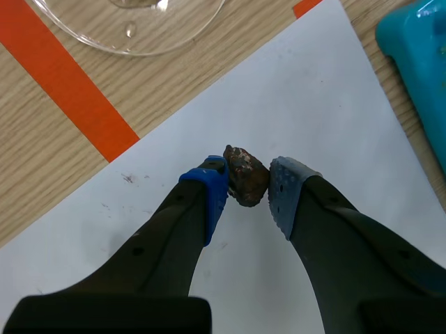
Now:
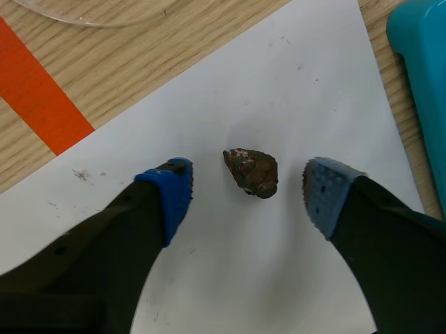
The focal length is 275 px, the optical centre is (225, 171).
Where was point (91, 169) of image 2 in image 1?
[137, 173]
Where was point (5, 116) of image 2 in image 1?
[69, 132]
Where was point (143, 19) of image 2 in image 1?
[176, 47]
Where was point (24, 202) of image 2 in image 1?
[82, 205]
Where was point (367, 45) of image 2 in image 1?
[360, 51]
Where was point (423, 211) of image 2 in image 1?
[435, 195]
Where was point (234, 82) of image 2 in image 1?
[252, 91]
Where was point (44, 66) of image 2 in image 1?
[101, 90]
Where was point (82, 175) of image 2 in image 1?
[129, 178]
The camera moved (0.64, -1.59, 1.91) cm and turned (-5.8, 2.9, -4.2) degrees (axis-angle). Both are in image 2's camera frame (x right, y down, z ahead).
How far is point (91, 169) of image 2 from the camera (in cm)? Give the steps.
In image 1: (137, 173)
Lens distortion: small
With the camera's turn undone = (137, 173) rotated by (5.8, -2.9, 4.2) degrees = (122, 138)
Parallax in x = 122 - 91 = 31 px
Pixels from centre = 122 - 225 = -103 px
Depth = (focal length · move right - pixels from centre · move ahead) / parallax = (275 · 0.64 - (-103) · 1.91) / 31 = (176 - (-196.73)) / 31 = 372.73 / 31 = 12.0 cm
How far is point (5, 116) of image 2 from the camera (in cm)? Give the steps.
In image 1: (69, 132)
Lens distortion: small
With the camera's turn undone = (69, 132) rotated by (5.8, -2.9, 4.2) degrees = (51, 89)
Parallax in x = 51 - 5 = 46 px
Pixels from centre = 51 - 225 = -174 px
Depth = (focal length · move right - pixels from centre · move ahead) / parallax = (275 · 0.64 - (-174) · 1.91) / 46 = (176 - (-332.34)) / 46 = 508.34 / 46 = 11.1 cm
